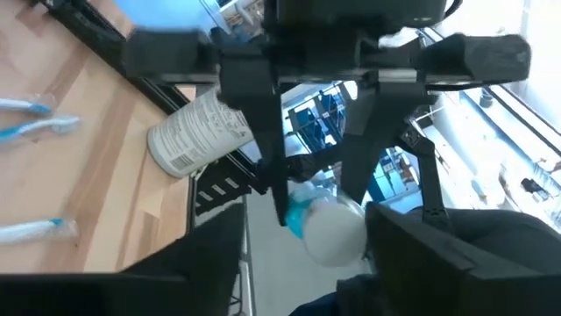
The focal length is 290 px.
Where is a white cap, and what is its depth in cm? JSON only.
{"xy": [334, 240], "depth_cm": 10.1}
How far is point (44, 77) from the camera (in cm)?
35.1
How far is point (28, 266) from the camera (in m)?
0.253
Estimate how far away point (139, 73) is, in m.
0.122
